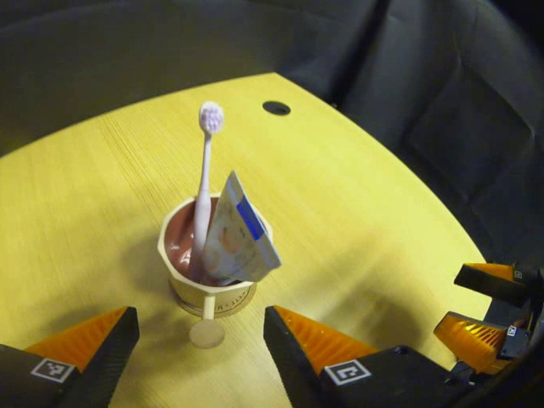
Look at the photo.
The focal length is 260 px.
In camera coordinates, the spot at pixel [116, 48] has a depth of 0.222 m.
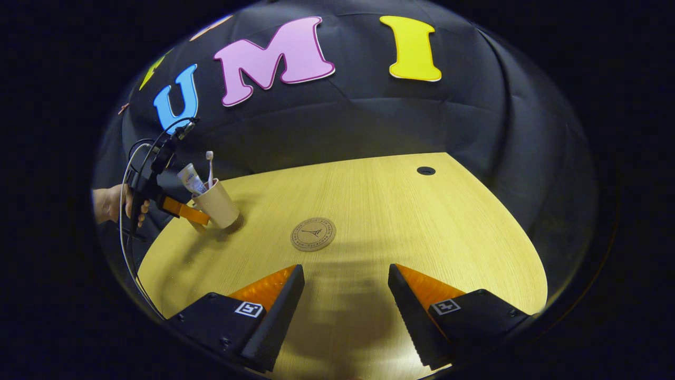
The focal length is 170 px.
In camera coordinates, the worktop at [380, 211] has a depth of 0.341 m.
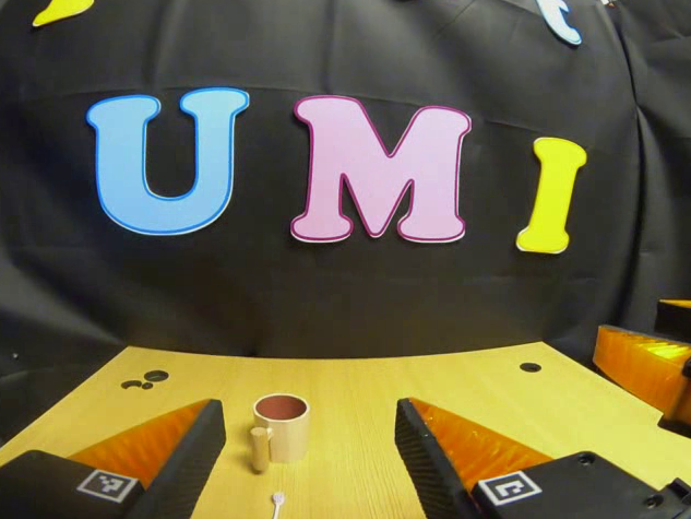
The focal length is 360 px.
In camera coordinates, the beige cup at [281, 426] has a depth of 0.392 m.
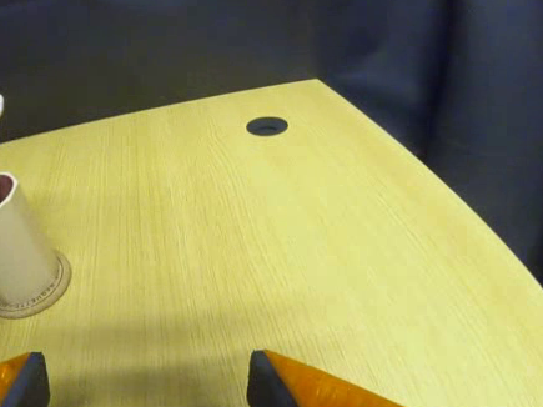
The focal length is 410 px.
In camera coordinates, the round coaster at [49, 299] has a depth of 0.289 m.
